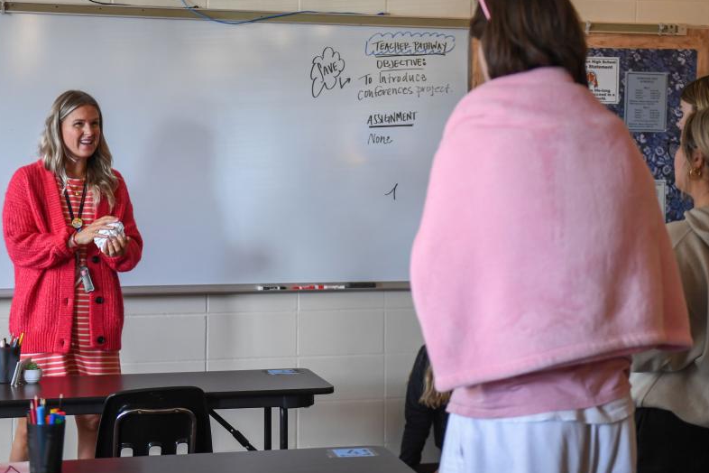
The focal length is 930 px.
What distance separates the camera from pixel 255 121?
4244 mm

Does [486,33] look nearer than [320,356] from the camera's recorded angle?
Yes

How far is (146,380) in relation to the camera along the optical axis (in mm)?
3123

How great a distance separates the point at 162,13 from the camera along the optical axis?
4.12 metres

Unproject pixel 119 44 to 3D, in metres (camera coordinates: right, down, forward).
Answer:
(-1.04, -0.85, 4.10)

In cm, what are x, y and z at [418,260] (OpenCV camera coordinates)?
(9, 3, 127)

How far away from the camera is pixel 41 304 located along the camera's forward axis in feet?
11.4

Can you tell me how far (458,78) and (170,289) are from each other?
1.67 m

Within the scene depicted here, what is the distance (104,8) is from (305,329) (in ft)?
5.55

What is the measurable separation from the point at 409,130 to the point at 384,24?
51cm

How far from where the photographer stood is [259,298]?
14.1ft

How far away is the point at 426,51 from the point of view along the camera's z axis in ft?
14.4

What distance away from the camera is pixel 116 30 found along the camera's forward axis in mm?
4095

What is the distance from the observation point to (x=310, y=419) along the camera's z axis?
4.39m

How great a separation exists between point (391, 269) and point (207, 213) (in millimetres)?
895

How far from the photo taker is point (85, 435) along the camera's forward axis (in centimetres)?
356

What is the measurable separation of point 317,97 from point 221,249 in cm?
83

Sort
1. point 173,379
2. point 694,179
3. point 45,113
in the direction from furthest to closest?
point 45,113 > point 173,379 > point 694,179

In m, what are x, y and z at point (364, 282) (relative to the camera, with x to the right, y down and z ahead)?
(0.05, 0.22, 4.37)

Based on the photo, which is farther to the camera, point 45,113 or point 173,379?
point 45,113

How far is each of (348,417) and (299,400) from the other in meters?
1.46

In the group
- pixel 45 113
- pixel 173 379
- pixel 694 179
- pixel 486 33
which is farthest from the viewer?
pixel 45 113

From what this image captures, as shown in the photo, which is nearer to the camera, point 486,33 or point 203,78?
point 486,33
